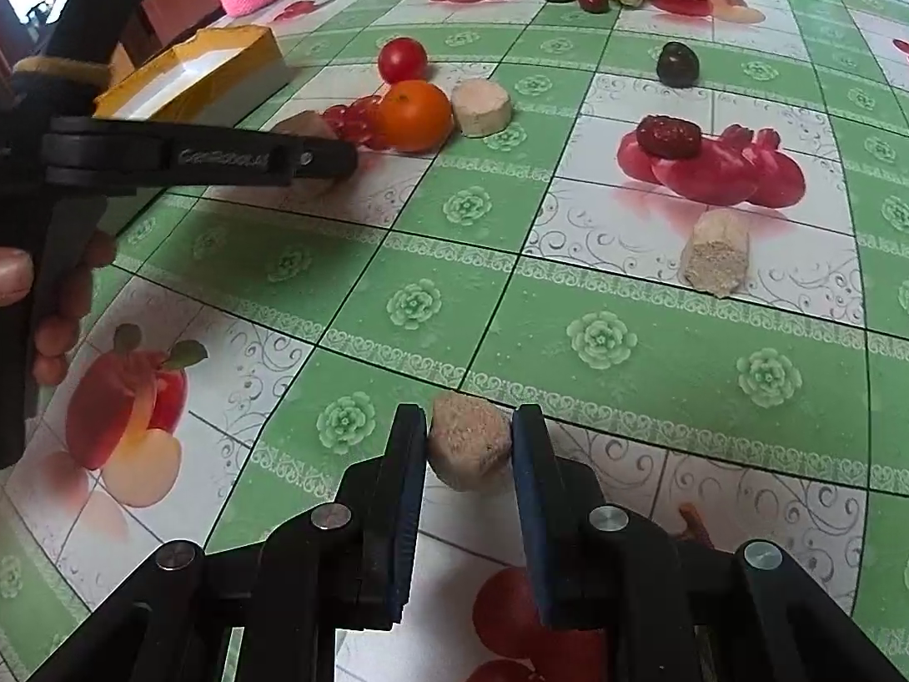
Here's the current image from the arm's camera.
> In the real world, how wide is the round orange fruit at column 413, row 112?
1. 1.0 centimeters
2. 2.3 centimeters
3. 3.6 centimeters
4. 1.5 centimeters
3. 3.6 centimeters
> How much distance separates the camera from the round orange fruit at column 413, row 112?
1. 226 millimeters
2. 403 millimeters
1. 226 millimeters
